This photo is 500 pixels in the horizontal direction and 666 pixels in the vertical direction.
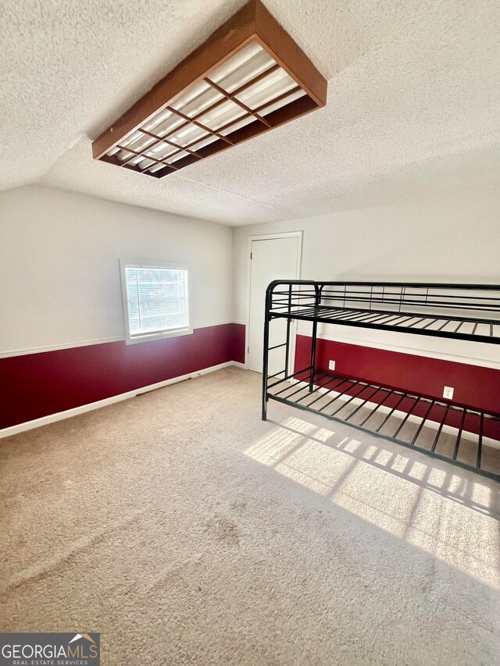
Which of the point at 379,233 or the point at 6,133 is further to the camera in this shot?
the point at 379,233

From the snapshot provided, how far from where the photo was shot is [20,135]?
1137 mm

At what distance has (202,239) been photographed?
132 inches

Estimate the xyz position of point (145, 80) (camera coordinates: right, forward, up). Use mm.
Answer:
(-386, 945, 938)

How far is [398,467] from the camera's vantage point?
1898 mm

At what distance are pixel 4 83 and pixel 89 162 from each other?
938mm

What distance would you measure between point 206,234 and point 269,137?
2.20m

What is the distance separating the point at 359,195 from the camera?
217cm

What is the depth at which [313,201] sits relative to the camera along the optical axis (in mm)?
2352

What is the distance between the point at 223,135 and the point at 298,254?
1.97 meters

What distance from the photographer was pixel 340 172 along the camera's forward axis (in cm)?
173

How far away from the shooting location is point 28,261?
210 cm

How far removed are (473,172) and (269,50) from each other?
1.74m

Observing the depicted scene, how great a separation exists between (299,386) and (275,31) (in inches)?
115

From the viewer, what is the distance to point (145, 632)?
98cm

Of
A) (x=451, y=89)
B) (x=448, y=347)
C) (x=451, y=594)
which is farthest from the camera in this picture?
(x=448, y=347)

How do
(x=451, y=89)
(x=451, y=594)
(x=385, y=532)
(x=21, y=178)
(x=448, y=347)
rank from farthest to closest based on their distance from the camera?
(x=448, y=347) → (x=21, y=178) → (x=385, y=532) → (x=451, y=594) → (x=451, y=89)

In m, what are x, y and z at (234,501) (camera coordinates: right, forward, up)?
(-0.09, 1.58, -1.04)

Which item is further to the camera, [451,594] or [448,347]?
[448,347]

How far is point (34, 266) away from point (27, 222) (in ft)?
1.13

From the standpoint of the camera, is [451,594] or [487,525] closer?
[451,594]

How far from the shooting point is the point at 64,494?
1.61m

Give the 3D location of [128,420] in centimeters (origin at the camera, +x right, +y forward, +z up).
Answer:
(-117, 245, -84)
